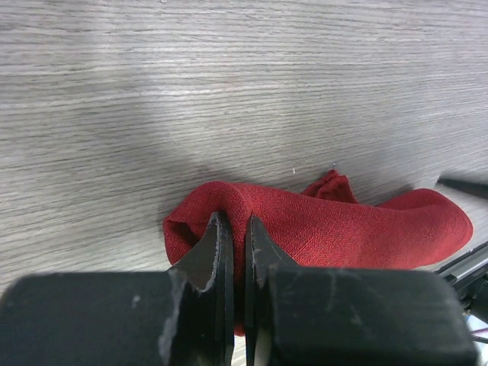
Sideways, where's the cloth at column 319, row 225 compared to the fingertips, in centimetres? Seen from the wrist camera, the cloth is offset from the fingertips by 4.3 centimeters to the right.
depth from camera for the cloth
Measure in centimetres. In camera coordinates, the cloth has a depth of 16.1 centimeters.
